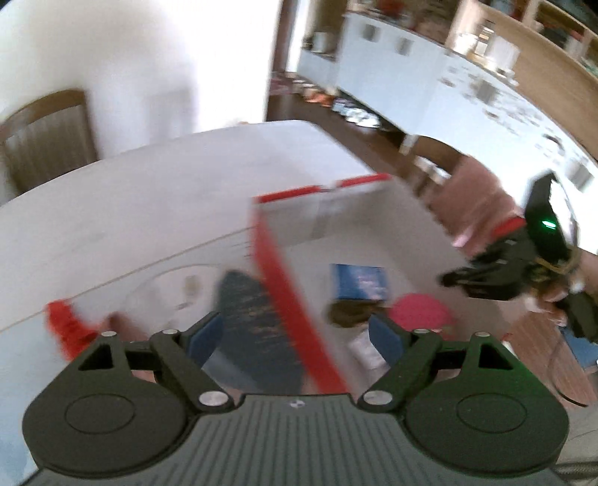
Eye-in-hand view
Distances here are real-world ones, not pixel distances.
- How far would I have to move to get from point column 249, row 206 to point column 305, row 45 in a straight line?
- About 2.995 meters, straight-line.
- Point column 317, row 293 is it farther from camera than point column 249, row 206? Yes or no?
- no
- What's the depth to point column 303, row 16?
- Looks like 2.271 meters.
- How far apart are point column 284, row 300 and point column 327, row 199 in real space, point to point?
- It's about 0.144 meters.
